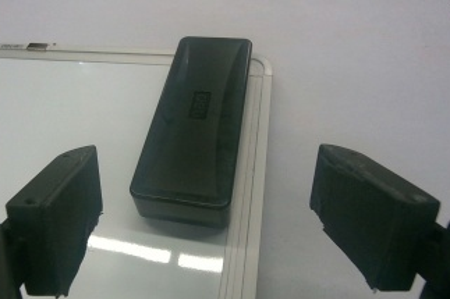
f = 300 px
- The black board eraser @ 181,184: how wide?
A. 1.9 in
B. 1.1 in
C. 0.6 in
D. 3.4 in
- A
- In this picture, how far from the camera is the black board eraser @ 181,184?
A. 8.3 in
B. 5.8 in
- B
